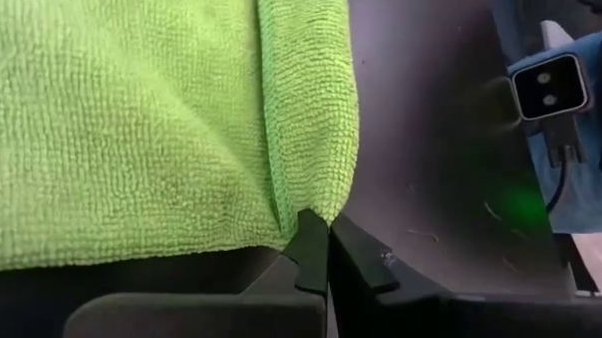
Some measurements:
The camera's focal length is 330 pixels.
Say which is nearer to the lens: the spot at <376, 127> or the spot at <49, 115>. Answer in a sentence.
It's the spot at <49, 115>.

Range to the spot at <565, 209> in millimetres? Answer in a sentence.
It's about 274mm away.

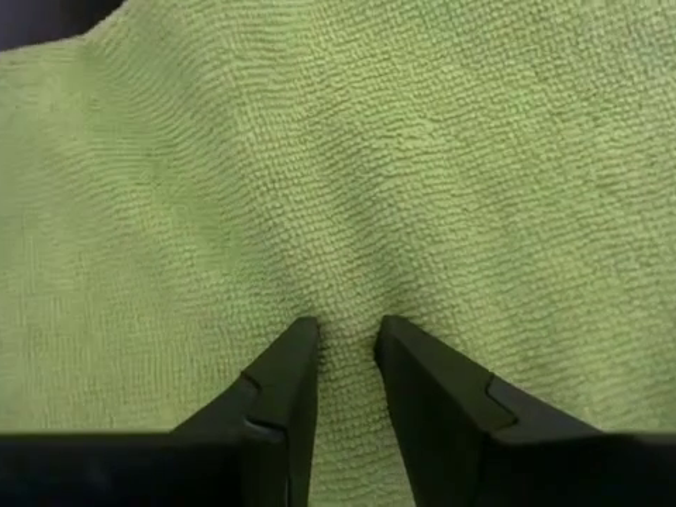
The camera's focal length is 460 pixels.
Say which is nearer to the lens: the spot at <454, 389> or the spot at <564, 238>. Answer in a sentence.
It's the spot at <454, 389>.

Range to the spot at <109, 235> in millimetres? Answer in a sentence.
It's about 121mm away.

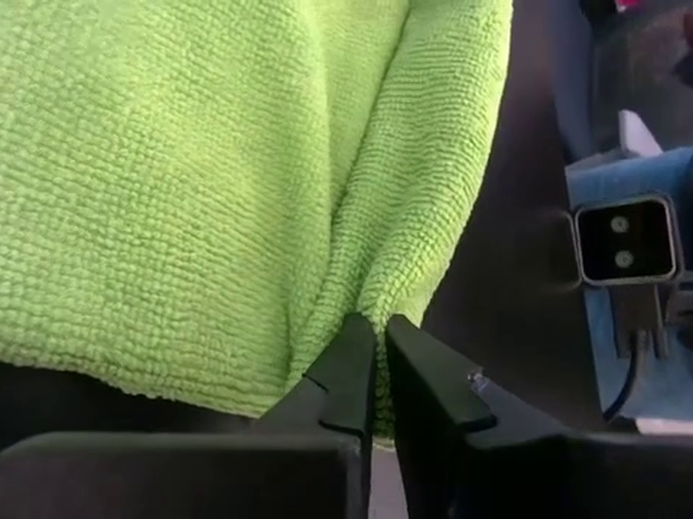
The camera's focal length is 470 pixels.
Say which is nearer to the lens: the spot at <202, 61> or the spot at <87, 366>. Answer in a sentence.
It's the spot at <87, 366>.

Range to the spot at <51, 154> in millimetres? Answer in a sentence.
It's about 76mm away.

